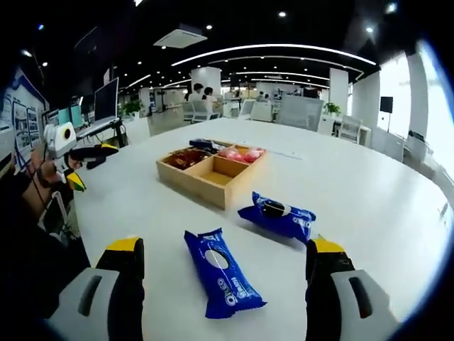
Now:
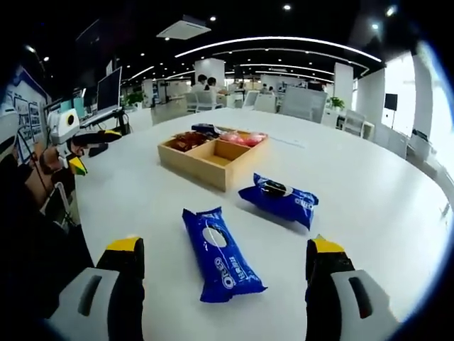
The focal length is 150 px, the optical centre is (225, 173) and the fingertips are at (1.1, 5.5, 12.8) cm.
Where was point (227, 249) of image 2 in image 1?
[229, 270]
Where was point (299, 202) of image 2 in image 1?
[297, 221]
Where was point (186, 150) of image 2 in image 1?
[184, 168]
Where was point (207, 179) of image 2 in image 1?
[206, 197]
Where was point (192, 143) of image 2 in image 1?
[191, 161]
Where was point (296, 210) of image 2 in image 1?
[294, 228]
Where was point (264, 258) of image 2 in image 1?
[263, 275]
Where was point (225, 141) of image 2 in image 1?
[223, 158]
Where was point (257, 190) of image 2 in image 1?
[256, 209]
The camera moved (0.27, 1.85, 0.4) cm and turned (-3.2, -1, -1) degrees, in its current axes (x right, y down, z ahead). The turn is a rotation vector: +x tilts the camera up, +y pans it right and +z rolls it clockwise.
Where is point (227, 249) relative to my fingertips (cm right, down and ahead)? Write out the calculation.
Same point in image 1: (229, 270)
Lens distortion: too large to triangulate
Depth ≈ 12.6 cm
Right of the camera ≈ 0.2 cm
Down from the camera ≈ 7.1 cm
From the fingertips = (right, down, depth) - fingertips = (0.2, 7.1, 12.6) - (1.1, 5.5, 12.8) = (-0.9, 1.6, -0.2) cm
If I closed now, would that point be between the fingertips? maybe
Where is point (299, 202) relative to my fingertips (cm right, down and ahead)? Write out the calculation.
Same point in image 1: (297, 221)
Lens distortion: too large to triangulate
Depth ≈ 17.5 cm
Right of the camera ≈ 9.6 cm
Down from the camera ≈ 3.8 cm
From the fingertips = (right, down, depth) - fingertips = (9.6, 3.8, 17.5) - (1.1, 5.5, 12.8) = (8.5, -1.7, 4.7) cm
If I closed now, would that point be between the fingertips? no
